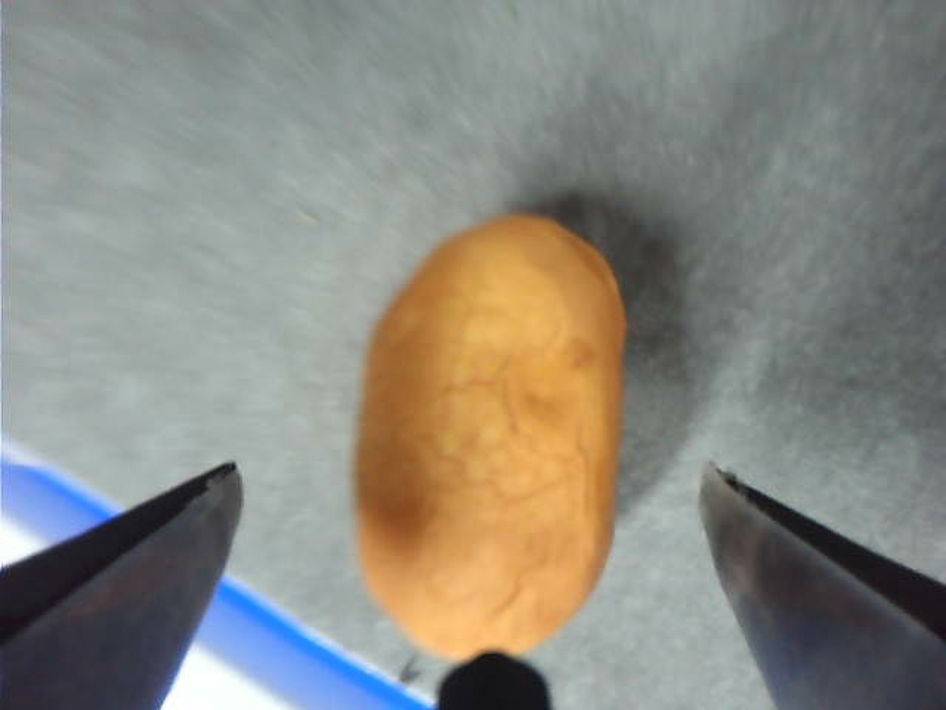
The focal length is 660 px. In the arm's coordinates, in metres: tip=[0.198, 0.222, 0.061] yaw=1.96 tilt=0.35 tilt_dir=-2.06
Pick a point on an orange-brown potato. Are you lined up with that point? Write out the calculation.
Orange-brown potato: at (494, 445)
Spot straight below the gripper: (490, 513)
Gap right in the image ≈ 0.001 m
Gap up in the image ≈ 0.013 m
Image right, in the arm's axes = (cos(yaw), sin(yaw)) = (cos(1.96), sin(1.96)) = (-0.379, 0.925)
Image up, in the arm's axes = (-sin(yaw), cos(yaw)) = (-0.925, -0.379)
Move = gap right × image right + gap up × image up = 0.001 × (-0.379, 0.925) + 0.013 × (-0.925, -0.379) = (-0.012, -0.004) m
New position = tip + move = (0.198, 0.222) + (-0.012, -0.004) = (0.186, 0.218) m
Distance to move = √((-0.012)² + (-0.004)²) = 0.013 m
Lined up (within 0.02 m)? 0.013 < 0.02, so yes
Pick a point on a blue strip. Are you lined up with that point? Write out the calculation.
Blue strip: at (294, 636)
Spot straight below the gripper: (490, 513)
Gap right in the image ≈ -0.071 m
Gap up in the image ≈ -0.065 m
Image right, in the arm's axes = (cos(yaw), sin(yaw)) = (cos(1.96), sin(1.96)) = (-0.379, 0.925)
Image up, in the arm's axes = (-sin(yaw), cos(yaw)) = (-0.925, -0.379)
Move = gap right × image right + gap up × image up = -0.071 × (-0.379, 0.925) + (-0.065) × (-0.925, -0.379) = (0.087, -0.041) m
New position = tip + move = (0.198, 0.222) + (0.087, -0.041) = (0.285, 0.181) m
Distance to move = √(0.087² + (-0.041)²) = 0.096 m
Lined up (within 0.02 m)? 0.096 ≥ 0.02, so no
